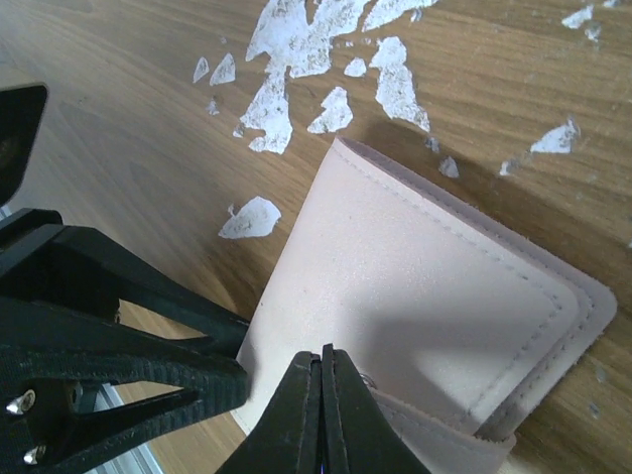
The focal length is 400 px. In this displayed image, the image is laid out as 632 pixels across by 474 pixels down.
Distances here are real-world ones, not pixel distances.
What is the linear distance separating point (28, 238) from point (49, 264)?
0.012m

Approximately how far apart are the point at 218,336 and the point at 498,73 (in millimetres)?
125

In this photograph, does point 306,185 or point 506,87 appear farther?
point 306,185

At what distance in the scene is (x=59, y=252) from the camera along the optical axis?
0.453 ft

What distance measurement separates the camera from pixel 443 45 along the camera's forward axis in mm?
104

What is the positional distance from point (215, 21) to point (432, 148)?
0.382 feet

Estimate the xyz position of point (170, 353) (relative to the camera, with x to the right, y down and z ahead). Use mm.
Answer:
(-45, 36, 121)

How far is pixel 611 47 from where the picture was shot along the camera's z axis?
8.1 cm

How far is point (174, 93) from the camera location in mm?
188

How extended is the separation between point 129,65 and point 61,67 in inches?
4.21

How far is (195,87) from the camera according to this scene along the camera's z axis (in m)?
0.177

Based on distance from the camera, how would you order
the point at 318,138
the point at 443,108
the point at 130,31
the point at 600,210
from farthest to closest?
the point at 130,31 → the point at 318,138 → the point at 443,108 → the point at 600,210

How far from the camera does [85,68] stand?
25.6 centimetres

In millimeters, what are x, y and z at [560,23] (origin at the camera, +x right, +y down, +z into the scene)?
(55, -48, 86)

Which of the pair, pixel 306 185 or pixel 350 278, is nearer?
pixel 350 278

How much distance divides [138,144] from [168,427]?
0.148 metres

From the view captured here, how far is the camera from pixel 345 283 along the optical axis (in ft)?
0.360

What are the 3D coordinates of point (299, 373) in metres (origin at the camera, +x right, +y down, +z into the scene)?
(-0.003, 0.027, 0.079)

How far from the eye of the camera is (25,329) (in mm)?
105

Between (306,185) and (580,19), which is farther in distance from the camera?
(306,185)

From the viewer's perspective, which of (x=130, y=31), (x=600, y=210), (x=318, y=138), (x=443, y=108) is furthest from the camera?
(x=130, y=31)

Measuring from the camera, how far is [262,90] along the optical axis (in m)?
0.149

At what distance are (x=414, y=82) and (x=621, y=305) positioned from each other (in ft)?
0.242
